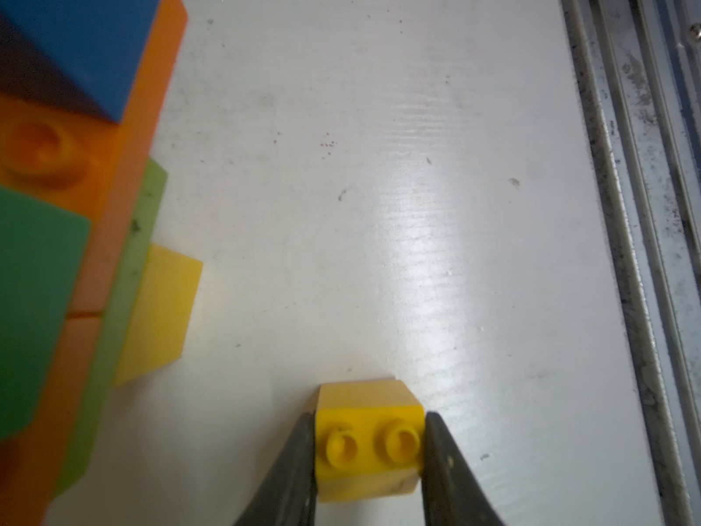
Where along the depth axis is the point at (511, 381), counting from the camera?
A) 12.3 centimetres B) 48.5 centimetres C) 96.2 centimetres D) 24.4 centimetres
A
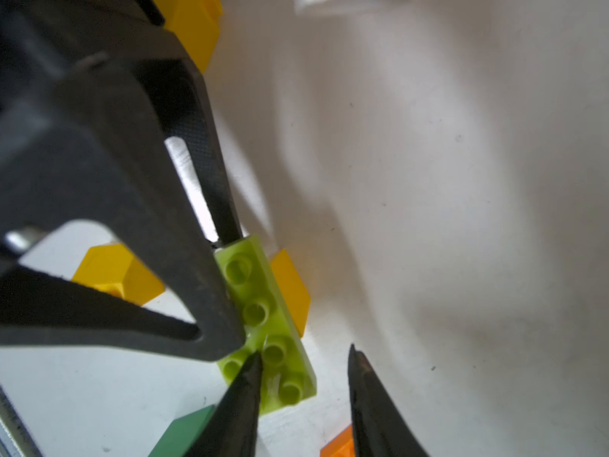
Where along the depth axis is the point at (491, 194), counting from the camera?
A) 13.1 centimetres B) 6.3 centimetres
A
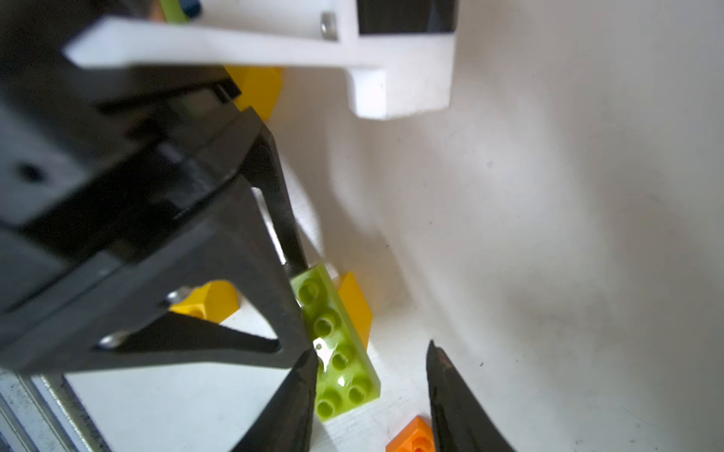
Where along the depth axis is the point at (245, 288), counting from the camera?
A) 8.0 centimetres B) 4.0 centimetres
A
